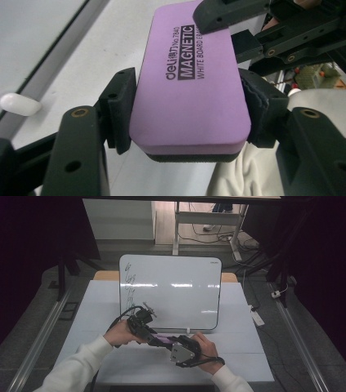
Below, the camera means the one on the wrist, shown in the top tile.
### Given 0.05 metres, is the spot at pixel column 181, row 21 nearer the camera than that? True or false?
false

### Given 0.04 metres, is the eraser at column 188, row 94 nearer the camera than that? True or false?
false

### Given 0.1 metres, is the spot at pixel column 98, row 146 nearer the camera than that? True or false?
true

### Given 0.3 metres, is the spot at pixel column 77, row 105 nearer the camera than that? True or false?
true

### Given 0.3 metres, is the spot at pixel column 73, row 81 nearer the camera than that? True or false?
true

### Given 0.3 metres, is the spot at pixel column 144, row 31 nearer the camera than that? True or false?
true

